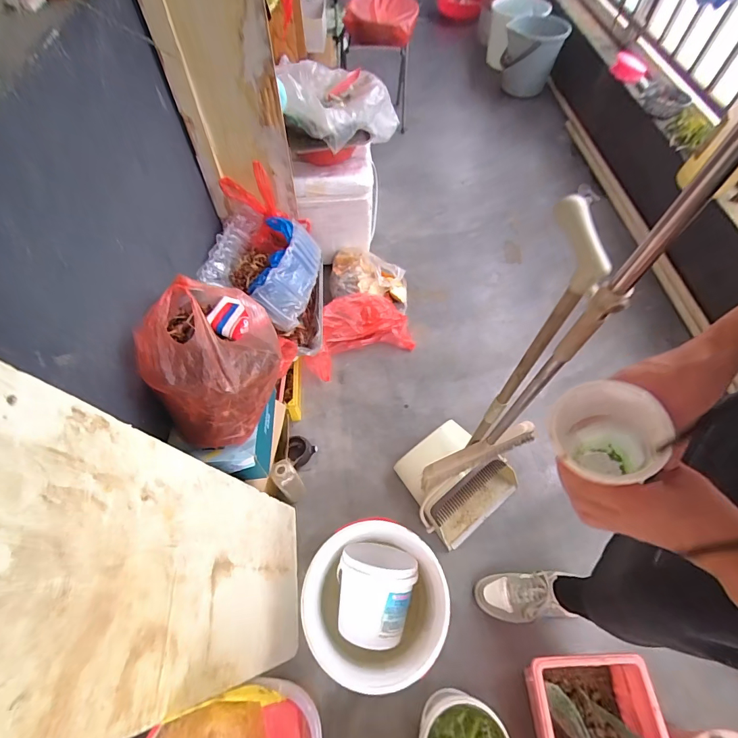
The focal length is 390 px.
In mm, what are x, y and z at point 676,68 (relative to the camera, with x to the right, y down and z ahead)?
(1149, -1123, 1446)

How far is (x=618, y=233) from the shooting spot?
1.598 metres

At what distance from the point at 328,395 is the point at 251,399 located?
1.554 ft

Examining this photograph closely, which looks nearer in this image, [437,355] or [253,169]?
[253,169]

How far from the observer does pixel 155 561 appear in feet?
1.595

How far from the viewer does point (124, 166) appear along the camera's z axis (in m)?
0.650

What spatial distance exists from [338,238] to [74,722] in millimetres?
1267

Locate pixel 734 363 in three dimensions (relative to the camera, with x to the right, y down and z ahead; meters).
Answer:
(0.296, -0.004, 0.313)

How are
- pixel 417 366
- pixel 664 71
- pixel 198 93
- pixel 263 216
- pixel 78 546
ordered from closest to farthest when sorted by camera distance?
pixel 78 546 → pixel 198 93 → pixel 263 216 → pixel 417 366 → pixel 664 71

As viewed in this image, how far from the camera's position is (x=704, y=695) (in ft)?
2.765

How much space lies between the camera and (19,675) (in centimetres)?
31.1

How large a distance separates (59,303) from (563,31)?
2542mm

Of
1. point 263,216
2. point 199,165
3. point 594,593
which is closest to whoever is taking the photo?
point 594,593

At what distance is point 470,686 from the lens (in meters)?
0.828

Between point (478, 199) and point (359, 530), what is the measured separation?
1.465m

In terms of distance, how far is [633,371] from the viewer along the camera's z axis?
362 mm

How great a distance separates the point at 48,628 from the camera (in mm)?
342

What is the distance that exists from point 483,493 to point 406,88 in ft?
6.180

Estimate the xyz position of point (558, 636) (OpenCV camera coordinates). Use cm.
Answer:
(42.7, 60.2, 87.0)

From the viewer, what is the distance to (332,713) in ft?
2.765

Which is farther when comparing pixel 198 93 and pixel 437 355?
pixel 437 355

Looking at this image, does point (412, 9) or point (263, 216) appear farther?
point (412, 9)

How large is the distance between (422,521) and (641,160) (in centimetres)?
165.7
